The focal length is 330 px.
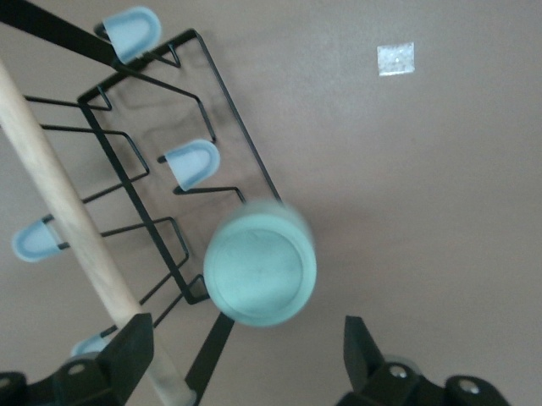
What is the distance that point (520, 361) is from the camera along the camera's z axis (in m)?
0.316

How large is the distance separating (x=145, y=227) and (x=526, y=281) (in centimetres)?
36.9

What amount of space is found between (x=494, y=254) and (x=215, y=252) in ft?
0.854

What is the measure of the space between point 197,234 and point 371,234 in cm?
16.9

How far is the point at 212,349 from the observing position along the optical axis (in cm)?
21.1

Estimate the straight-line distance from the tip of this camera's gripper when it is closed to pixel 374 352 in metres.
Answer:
0.067

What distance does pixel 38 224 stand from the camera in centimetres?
16.6

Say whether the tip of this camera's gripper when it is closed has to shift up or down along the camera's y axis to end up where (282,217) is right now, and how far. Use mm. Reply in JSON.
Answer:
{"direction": "up", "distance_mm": 52}

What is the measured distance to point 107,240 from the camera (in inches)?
13.38

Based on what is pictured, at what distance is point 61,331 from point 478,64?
1.633 ft

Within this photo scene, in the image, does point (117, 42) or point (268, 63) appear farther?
point (268, 63)

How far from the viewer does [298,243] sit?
0.195 meters

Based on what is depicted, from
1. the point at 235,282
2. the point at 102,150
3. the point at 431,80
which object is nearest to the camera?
the point at 235,282

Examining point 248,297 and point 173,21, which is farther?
point 173,21

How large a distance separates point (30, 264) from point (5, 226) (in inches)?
1.88

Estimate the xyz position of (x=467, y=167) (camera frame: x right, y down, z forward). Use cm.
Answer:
(17.2, -3.3, 28.9)

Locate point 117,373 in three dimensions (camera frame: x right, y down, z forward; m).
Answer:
(-0.055, 0.060, 0.115)

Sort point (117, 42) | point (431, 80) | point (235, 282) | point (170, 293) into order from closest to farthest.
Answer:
1. point (117, 42)
2. point (235, 282)
3. point (431, 80)
4. point (170, 293)

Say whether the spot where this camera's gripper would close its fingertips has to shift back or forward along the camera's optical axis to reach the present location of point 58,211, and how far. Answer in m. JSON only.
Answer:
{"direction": "back", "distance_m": 0.028}

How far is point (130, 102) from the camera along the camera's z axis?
0.310 m

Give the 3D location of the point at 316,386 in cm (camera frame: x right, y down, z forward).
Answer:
(4.6, 19.3, 34.6)

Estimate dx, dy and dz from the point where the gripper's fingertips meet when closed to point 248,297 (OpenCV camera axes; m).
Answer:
(-0.004, -0.002, 0.040)

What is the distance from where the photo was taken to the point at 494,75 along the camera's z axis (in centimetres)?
27.3

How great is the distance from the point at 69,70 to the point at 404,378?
0.365m

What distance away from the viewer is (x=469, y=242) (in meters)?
0.301

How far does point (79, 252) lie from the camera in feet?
0.454

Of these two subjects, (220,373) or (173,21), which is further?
(220,373)
